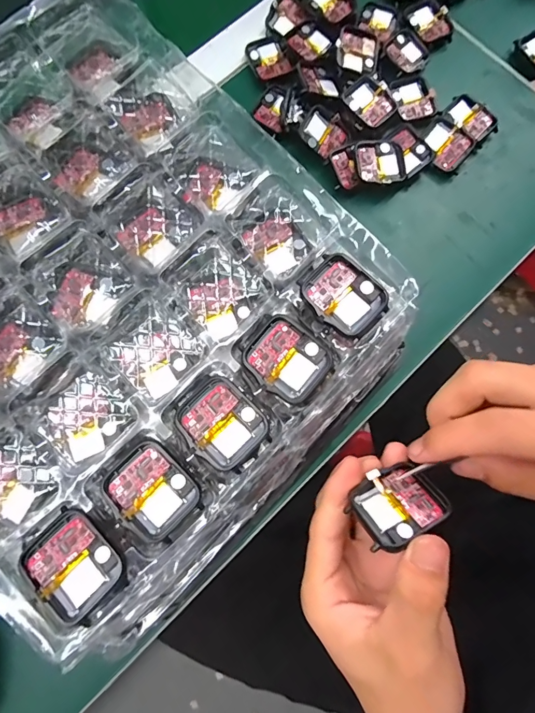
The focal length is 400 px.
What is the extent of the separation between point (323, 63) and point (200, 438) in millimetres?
338

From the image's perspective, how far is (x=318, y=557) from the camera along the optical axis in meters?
0.21

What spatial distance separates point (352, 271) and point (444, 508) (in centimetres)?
13.4

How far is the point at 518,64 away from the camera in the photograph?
365 mm

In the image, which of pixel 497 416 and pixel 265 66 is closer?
pixel 497 416

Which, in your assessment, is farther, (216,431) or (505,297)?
(505,297)

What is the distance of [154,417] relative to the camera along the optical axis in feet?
0.67

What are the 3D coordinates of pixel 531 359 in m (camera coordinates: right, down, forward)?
(0.750, 0.010, 1.129)

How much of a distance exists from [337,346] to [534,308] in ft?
3.79

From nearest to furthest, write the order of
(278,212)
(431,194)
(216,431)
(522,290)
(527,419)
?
1. (527,419)
2. (216,431)
3. (278,212)
4. (431,194)
5. (522,290)

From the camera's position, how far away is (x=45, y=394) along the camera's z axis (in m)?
0.21

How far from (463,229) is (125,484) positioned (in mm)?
326

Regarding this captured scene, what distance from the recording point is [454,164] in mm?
342

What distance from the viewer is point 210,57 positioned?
0.36m

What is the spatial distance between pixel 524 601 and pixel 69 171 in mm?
406

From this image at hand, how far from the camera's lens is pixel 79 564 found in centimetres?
19.2

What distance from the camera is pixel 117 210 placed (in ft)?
0.76

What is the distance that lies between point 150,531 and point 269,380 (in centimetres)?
9.8

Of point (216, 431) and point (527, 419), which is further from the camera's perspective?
point (216, 431)

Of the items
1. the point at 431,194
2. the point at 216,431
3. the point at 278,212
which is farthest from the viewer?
the point at 431,194

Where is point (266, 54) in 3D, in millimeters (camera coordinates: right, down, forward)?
(-1, -274, 360)

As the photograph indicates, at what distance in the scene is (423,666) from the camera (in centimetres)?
18.0

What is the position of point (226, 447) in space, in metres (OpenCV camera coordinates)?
(-0.021, 0.048, 0.208)
